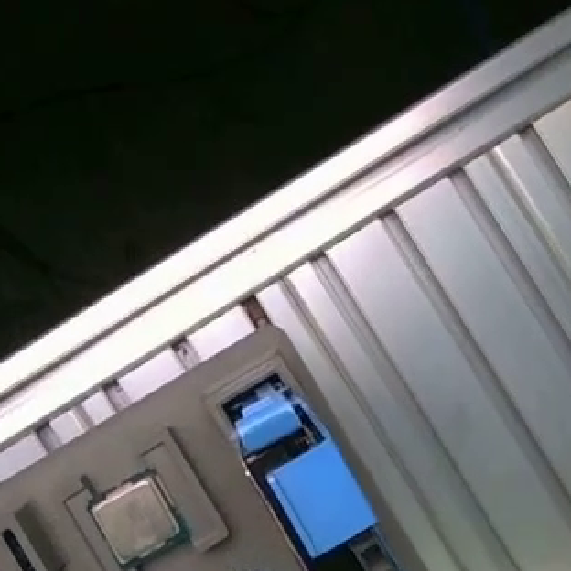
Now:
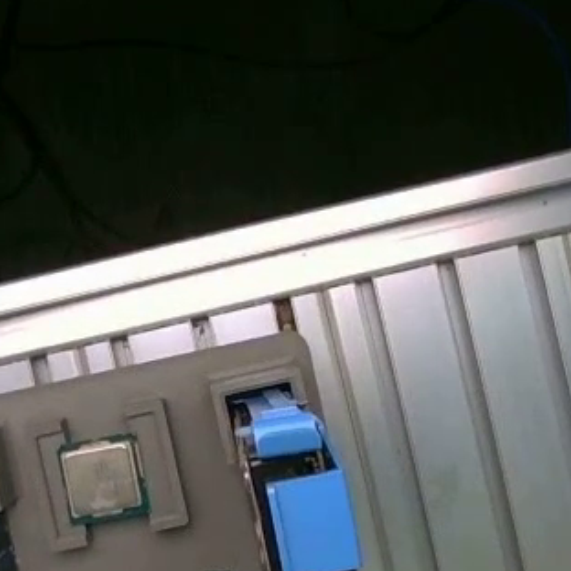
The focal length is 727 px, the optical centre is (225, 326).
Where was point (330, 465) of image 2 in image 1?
[319, 439]
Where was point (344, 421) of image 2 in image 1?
[345, 393]
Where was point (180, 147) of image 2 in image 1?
[124, 184]
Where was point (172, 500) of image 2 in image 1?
[208, 518]
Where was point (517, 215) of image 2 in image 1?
[441, 146]
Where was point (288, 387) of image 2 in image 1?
[277, 378]
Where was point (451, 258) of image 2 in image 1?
[390, 209]
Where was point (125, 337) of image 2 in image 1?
[115, 382]
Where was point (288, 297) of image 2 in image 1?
[252, 295]
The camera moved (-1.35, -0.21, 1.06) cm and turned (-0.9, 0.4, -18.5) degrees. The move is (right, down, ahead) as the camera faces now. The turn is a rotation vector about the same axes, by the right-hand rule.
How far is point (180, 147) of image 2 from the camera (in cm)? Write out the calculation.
Same point in image 1: (124, 184)
Lens distortion: small
With the camera's turn undone = (124, 184) rotated by (0.9, -0.4, 18.5) degrees = (171, 147)
Parallax in x = 171 - 180 = -9 px, too small to triangulate
Estimated depth ~ 117.4 cm
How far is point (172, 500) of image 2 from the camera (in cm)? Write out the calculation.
Same point in image 1: (208, 518)
Lens distortion: small
With the camera's turn undone = (208, 518) rotated by (0.9, -0.4, 18.5) degrees = (145, 490)
Parallax in x = 145 - 172 = -27 px
Pixels from centre = 145 - 225 = -80 px
Depth = (focal length * move right - pixels from centre * move ahead) / parallax = (727 * (-1.35) - (-80) * 1.06) / (-27) = (-981.45 - (-84.8)) / (-27) = -896.65 / (-27) = 33.2 cm
